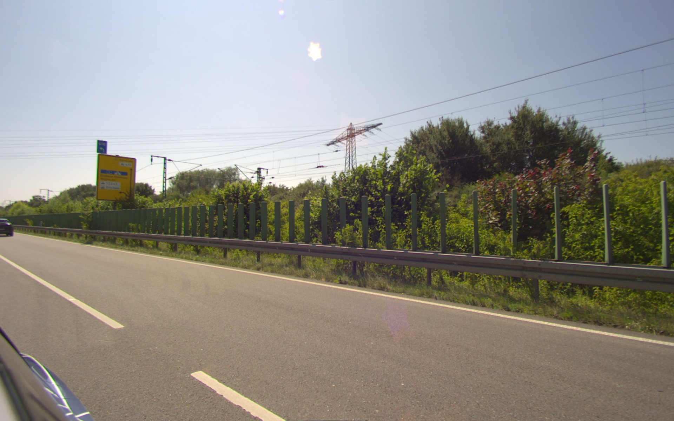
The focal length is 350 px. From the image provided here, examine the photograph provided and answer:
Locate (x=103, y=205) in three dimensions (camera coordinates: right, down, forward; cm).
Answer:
(-1923, -34, 2946)

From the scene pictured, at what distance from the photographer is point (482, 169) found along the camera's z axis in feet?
136

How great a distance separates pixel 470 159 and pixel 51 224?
42.5m

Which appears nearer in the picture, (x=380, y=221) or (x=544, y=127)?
(x=380, y=221)

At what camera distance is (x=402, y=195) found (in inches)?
465

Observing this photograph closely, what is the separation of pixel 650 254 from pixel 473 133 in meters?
35.5

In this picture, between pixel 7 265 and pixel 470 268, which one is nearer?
pixel 470 268

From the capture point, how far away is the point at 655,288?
4.80m

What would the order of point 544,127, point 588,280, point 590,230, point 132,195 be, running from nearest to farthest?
1. point 588,280
2. point 590,230
3. point 132,195
4. point 544,127

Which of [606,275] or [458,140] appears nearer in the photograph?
[606,275]

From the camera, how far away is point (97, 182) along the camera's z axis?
24467 mm

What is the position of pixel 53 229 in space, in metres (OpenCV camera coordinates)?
(-23.60, 1.65, 29.67)

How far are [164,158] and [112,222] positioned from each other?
1948 centimetres

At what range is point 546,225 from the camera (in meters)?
8.62

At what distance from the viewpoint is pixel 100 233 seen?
2121cm

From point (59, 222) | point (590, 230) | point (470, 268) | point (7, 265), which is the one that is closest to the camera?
point (470, 268)

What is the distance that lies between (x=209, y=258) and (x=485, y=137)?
35.7 m

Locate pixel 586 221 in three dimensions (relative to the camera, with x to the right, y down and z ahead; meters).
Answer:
(5.76, 0.26, 7.92)

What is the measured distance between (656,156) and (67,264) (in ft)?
124

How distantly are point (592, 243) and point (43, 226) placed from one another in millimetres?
43340

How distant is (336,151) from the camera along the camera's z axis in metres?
30.1

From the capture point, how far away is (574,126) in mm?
34921

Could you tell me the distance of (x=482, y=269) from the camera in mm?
6253
